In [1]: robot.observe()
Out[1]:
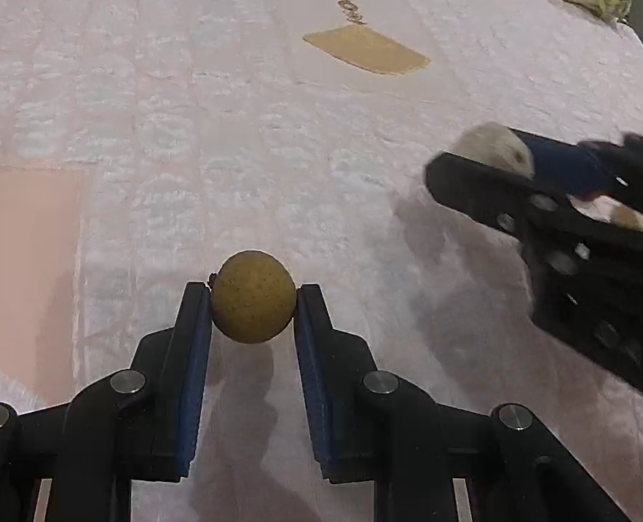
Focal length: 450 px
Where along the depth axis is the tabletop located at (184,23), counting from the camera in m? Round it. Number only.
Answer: 0.20
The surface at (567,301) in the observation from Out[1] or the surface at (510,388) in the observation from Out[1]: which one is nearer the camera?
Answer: surface at (567,301) in the observation from Out[1]
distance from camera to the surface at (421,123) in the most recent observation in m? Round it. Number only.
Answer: 0.22
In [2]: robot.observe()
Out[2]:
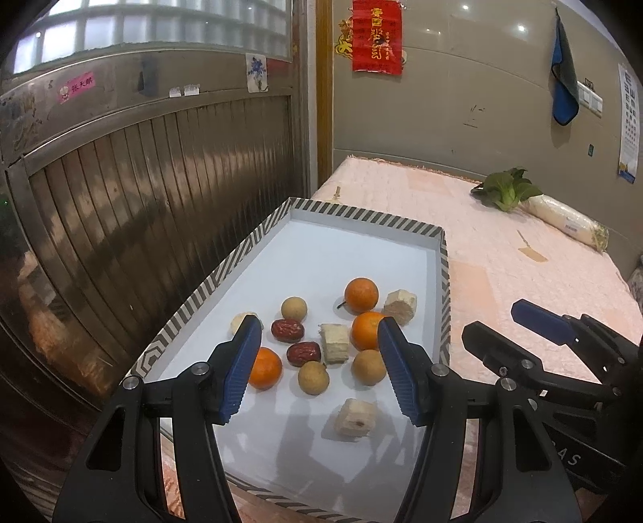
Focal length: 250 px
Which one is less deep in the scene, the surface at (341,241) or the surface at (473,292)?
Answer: surface at (473,292)
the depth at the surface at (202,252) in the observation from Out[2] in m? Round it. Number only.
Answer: 0.39
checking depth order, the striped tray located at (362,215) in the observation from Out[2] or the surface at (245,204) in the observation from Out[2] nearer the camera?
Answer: striped tray located at (362,215) in the observation from Out[2]
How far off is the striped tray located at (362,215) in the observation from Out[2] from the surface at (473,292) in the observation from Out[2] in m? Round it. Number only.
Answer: 0.18
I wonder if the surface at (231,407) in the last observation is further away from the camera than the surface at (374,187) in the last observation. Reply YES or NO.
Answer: NO
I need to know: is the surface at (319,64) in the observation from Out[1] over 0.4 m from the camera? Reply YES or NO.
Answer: NO
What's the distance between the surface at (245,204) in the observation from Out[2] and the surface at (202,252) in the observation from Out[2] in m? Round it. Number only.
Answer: 0.15
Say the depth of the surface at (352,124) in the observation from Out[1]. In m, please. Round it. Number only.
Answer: 0.20
